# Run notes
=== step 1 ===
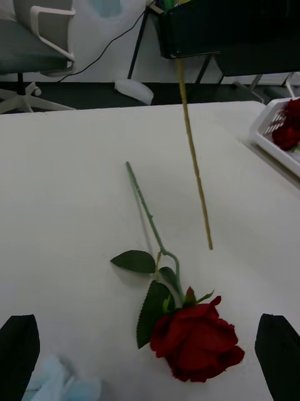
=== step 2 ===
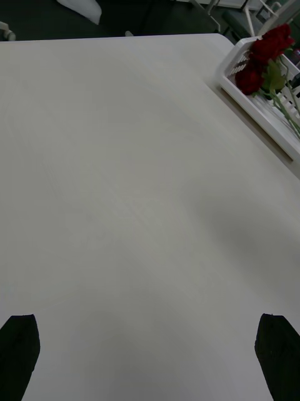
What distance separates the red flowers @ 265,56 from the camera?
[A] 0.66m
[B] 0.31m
[A]
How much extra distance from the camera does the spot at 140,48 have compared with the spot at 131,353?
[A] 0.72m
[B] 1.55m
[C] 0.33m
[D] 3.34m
[C]
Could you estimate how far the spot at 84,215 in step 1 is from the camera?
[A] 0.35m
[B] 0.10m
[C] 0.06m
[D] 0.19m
[A]
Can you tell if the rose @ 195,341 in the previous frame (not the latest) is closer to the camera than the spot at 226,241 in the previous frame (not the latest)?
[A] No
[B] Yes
[B]
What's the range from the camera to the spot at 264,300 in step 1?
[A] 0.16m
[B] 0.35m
[B]
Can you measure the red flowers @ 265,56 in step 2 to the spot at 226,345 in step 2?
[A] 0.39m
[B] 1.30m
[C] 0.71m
[C]
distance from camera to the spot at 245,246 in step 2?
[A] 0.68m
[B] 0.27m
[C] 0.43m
[C]
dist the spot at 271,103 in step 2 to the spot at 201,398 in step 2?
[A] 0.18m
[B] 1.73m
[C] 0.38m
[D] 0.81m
[D]
